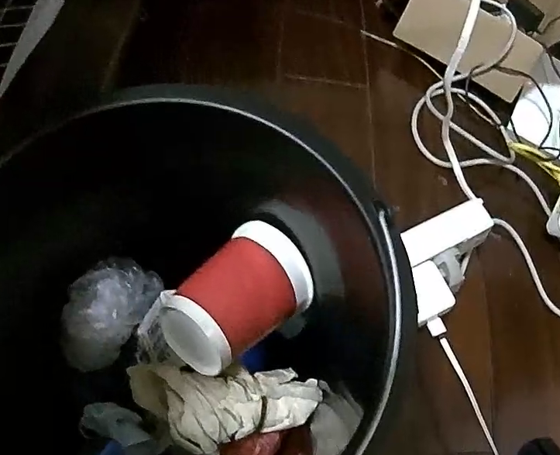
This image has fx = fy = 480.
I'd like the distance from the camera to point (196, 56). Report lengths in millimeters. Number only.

598

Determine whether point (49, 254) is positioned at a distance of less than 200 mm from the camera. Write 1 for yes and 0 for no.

0

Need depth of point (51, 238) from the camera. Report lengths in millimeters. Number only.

281

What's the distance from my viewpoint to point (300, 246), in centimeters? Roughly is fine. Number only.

29

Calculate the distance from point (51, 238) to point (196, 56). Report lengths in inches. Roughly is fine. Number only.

15

